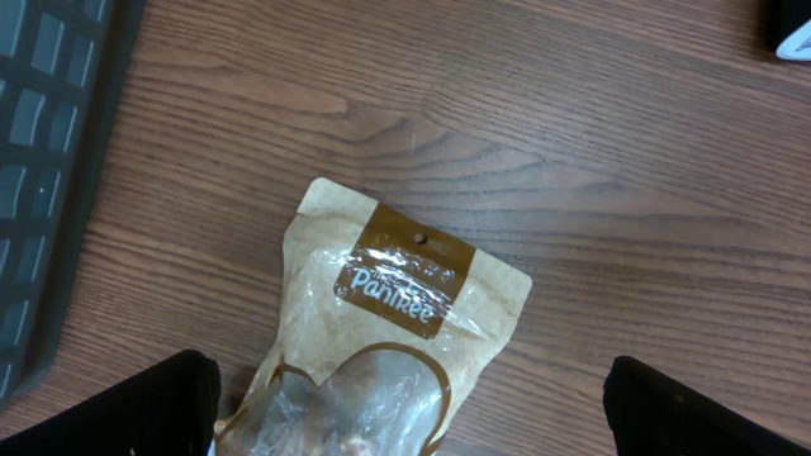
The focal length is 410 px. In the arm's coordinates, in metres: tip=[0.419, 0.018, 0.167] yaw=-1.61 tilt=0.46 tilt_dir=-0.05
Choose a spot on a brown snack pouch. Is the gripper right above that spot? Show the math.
Brown snack pouch: at (403, 302)
Going straight down, the gripper lands at: (404, 286)
Offset right in the image ≈ 0.000 m
Offset up in the image ≈ -0.010 m
Image right, in the arm's axes = (cos(yaw), sin(yaw)) = (cos(-1.61), sin(-1.61)) = (-0.039, -0.999)
Image up, in the arm's axes = (-sin(yaw), cos(yaw)) = (0.999, -0.039)
Move = offset right × image right + offset up × image up = 0.000 × (-0.039, -0.999) + (-0.010) × (0.999, -0.039) = (-0.010, 0.000) m
Target = tip + move = (0.419, 0.018) + (-0.010, 0.000) = (0.409, 0.018) m
Distance to move = √((-0.010)² + 0.000²) = 0.010 m
Lined up (within 0.02 m)? 0.010 < 0.02, so yes
